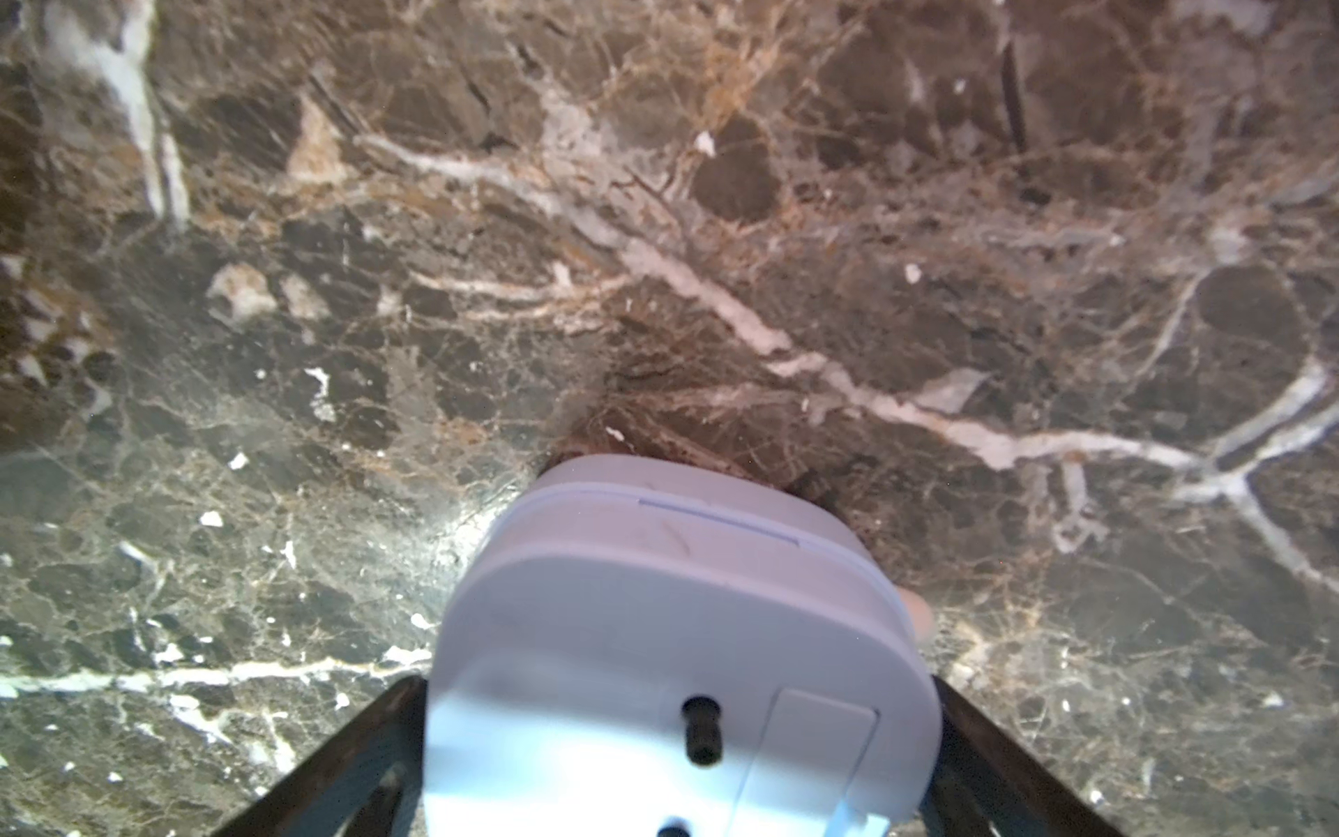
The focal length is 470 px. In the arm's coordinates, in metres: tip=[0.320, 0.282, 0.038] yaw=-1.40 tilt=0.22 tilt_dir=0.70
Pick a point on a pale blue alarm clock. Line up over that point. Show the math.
Pale blue alarm clock: at (674, 637)
Spot straight below the gripper: (666, 698)
Gap right in the picture: about 0.002 m
Gap up in the picture: about 0.026 m
Picture right, in the arm's axes = (cos(yaw), sin(yaw)) = (cos(-1.40), sin(-1.40)) = (0.170, -0.985)
Picture up, in the arm's axes = (-sin(yaw), cos(yaw)) = (0.985, 0.170)
Move = gap right * picture right + gap up * picture up = 0.002 * (0.170, -0.985) + 0.026 * (0.985, 0.170) = (0.026, 0.002) m
Goal = tip + move = (0.320, 0.282) + (0.026, 0.002) = (0.346, 0.284) m
Distance to move = sqrt(0.026^2 + 0.002^2) = 0.026 m
Lined up to begin with (within 0.02 m)? 0.026 >= 0.02, so no
